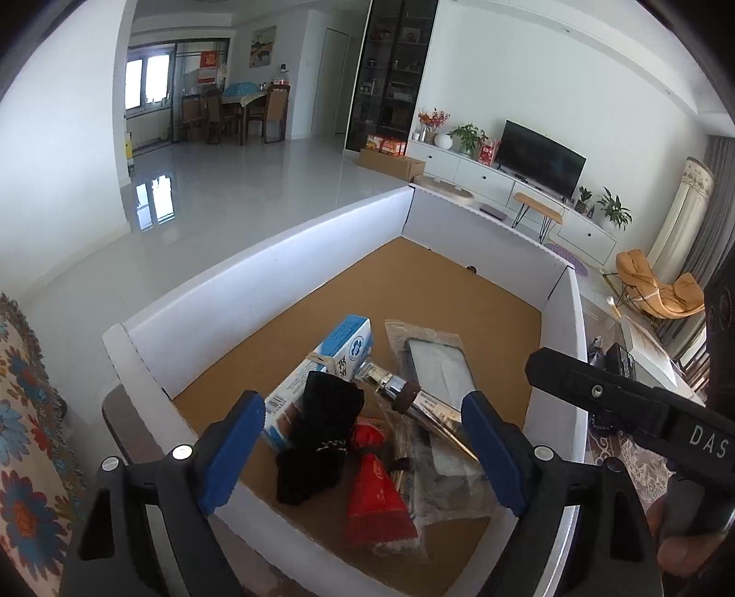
The shiny tiled floor at (229, 192) is how far from the camera?
1961 millimeters
Please compute the straight-line distance between the point at (380, 98) and the black cloth pouch at (321, 432).
3538 millimeters
Where along the depth axis is the black cloth pouch at (321, 432), counting from the camera?
179 millimeters
What is the distance between the camera and the dark television at (539, 158)?
2035 millimeters
I'm wondering how far the white-walled box at (257, 262) is from the point at (336, 453).
176 millimeters
Could you check if the red packet at (376, 496) is closer to the camera than 100 millimeters? Yes or no?
No
How much more depth does the point at (171, 160) have than the white-walled box at (257, 262)?
2401 millimeters
What distance separates the point at (209, 335) from the camera?
227 millimeters
